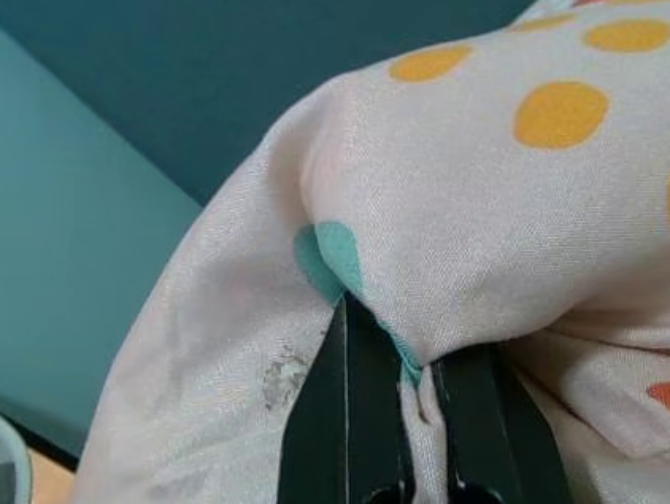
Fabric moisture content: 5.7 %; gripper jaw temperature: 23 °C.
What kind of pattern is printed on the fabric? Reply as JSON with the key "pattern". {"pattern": "spots"}
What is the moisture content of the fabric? 5.7 %
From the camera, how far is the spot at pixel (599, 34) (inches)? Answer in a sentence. The z-distance from the camera to the spot at pixel (599, 34) is 4in.
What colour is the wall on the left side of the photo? Teal blue
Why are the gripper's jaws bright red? The gripper's jaws are actually black, not bright red.
